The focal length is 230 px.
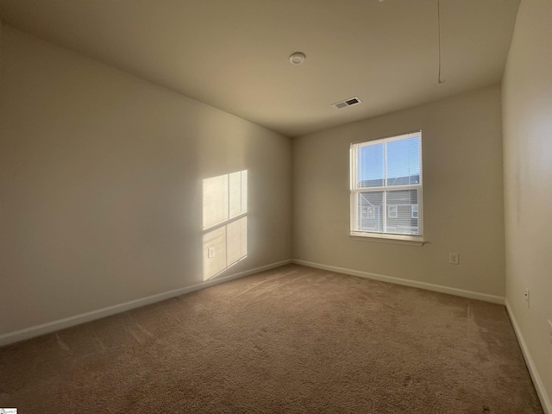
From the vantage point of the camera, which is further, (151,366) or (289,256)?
(289,256)

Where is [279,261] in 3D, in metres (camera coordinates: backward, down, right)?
(-4.22, 0.99, 0.07)

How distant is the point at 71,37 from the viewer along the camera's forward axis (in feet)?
6.27

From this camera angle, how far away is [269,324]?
207 centimetres

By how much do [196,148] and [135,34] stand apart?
4.20ft

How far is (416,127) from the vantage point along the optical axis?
3059mm

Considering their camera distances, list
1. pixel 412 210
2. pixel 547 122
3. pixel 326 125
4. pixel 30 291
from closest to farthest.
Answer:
pixel 547 122, pixel 30 291, pixel 412 210, pixel 326 125

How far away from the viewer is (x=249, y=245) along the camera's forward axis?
12.0 ft

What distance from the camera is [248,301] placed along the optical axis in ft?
8.57

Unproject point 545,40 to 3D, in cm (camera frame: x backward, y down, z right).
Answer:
(-117, -83, 134)

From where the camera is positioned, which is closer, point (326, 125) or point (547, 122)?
point (547, 122)

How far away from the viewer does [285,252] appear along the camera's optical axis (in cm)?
433

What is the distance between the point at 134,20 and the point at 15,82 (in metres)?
1.06

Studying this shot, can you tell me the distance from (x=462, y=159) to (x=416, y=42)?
1.53 m

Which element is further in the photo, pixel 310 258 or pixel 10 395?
pixel 310 258

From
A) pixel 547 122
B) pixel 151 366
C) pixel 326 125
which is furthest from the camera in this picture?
pixel 326 125

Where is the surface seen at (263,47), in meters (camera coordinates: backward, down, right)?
(-2.00, -1.35, -0.11)

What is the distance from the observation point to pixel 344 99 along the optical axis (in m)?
2.92

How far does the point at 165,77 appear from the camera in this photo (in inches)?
97.0

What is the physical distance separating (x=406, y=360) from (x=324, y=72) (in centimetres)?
252

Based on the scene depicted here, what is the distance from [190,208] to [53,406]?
1.96 metres

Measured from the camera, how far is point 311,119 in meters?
3.57

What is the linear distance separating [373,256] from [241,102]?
281cm
